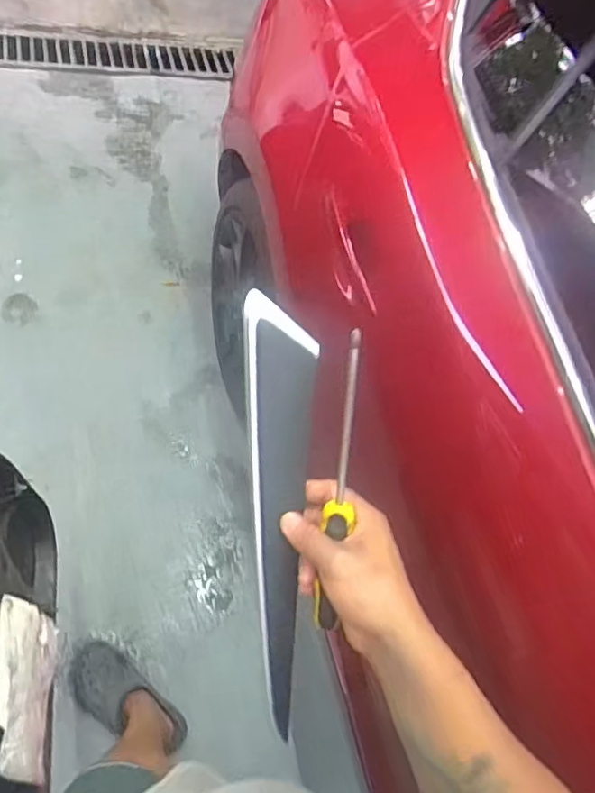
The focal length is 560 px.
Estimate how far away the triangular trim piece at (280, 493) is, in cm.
47.4
